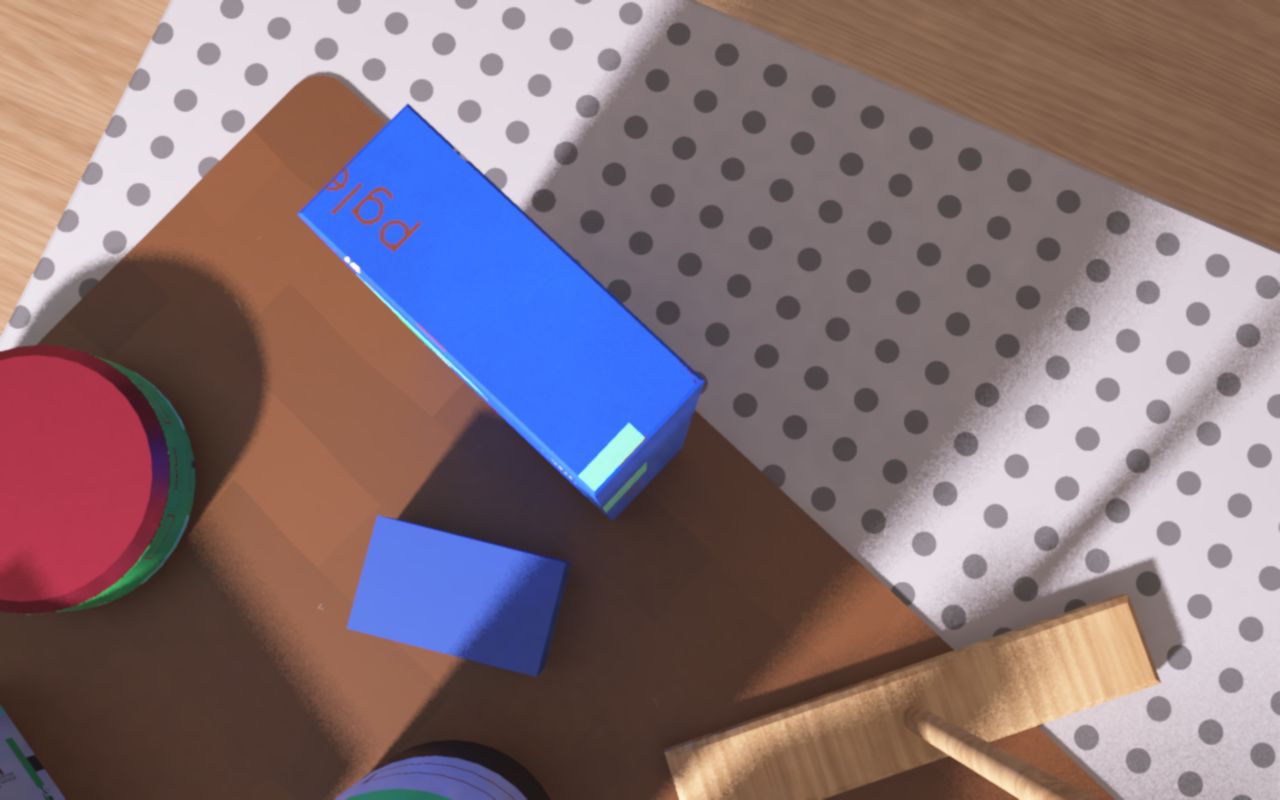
measured distance the box at (509, 310) to the block at (459, 596):
160 mm.
the block at (459, 596) camera range:
435 mm.
closer one (the box at (509, 310), the spot at (418, 760)):
The box at (509, 310).
straight-line distance the spot at (138, 421) to the spot at (418, 760):
138 mm.
camera depth of the spot at (435, 341):
299 mm.
